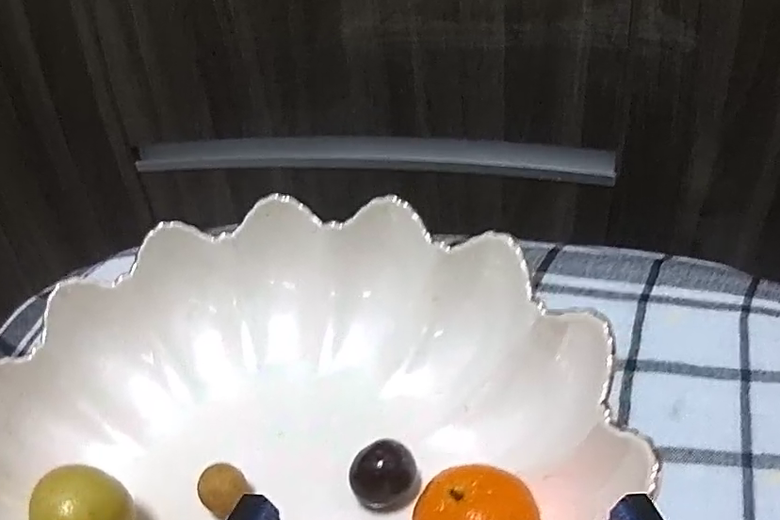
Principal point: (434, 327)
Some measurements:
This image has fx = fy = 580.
Operator: In the camera's frame, with x forward, y left, z up, what is the (x, y, z) position of the dark grape in cm?
Robot: (22.3, 2.4, -5.0)
